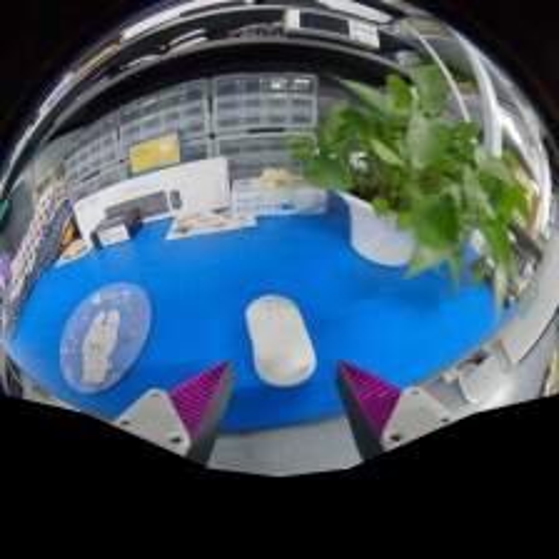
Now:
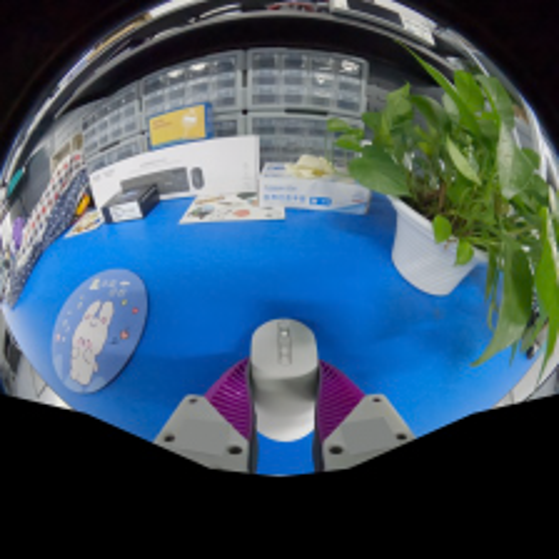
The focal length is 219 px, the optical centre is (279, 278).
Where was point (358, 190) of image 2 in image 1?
[316, 193]
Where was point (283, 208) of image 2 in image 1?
[253, 217]
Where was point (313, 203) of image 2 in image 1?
[279, 209]
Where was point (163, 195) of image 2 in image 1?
[146, 219]
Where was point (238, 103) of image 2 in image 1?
[206, 129]
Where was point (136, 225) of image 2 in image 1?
[124, 247]
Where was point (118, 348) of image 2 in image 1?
[129, 345]
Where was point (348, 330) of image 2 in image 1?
[321, 300]
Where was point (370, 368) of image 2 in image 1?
[344, 325]
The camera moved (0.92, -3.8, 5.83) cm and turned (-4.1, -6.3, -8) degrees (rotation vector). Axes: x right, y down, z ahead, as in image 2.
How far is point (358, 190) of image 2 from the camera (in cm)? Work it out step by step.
Match in image 1: (316, 193)
Lens distortion: too large to triangulate
Depth ≈ 37.6 cm
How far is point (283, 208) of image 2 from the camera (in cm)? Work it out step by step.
Match in image 1: (253, 217)
Lens distortion: small
Corrected for the turn = (253, 217) rotated by (4.1, 6.3, 8) degrees = (287, 199)
Disparity in y = 199 - 208 = -9 px, too small to triangulate
Depth ≈ 41.6 cm
